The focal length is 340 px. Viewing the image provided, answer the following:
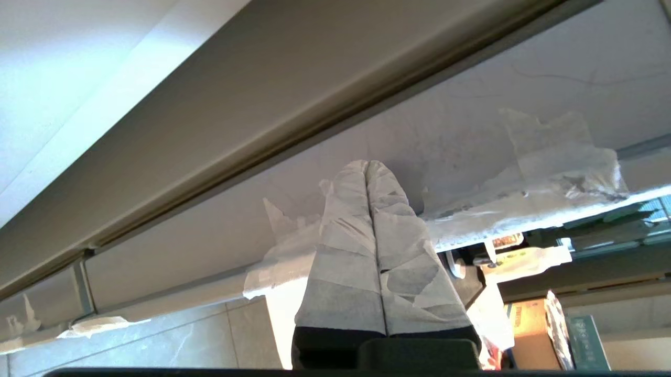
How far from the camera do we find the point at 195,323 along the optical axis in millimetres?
1173

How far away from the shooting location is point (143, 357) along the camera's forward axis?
1006 mm

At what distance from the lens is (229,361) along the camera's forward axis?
1186 mm

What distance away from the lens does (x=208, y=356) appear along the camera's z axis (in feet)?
3.830

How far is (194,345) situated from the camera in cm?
114.3

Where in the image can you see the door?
(524,210)

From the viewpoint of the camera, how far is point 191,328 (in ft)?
3.778

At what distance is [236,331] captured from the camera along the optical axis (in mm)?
1205

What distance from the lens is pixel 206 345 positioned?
1176mm
